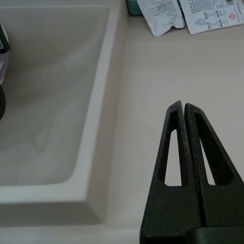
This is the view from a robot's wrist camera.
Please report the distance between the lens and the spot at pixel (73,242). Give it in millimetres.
Approximately 235mm.
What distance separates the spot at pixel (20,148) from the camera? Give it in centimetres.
Approximately 36.6cm.
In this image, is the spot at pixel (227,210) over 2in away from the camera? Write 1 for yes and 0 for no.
1
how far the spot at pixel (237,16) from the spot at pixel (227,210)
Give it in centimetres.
Approximately 42.9cm.
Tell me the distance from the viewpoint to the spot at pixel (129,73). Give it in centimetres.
Approximately 36.2cm.
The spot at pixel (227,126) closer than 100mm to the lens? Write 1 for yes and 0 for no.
0
